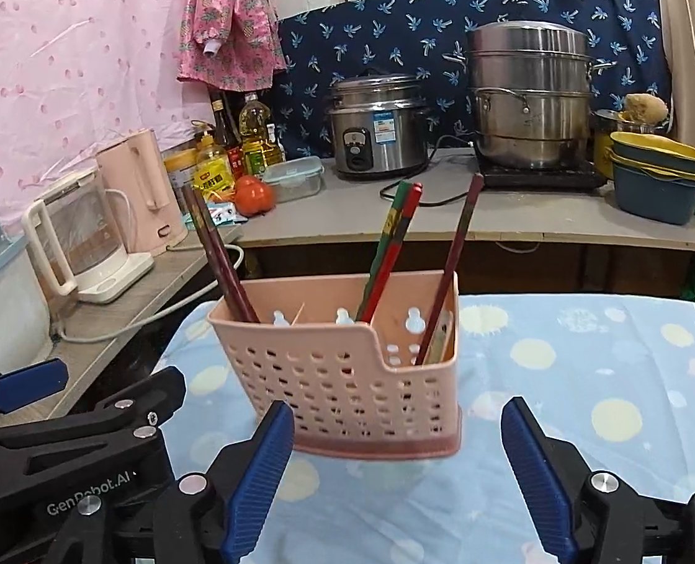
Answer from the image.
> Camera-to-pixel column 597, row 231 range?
~21.5 inches
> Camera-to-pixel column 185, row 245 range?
~28.3 inches
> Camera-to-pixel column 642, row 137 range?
~24.4 inches
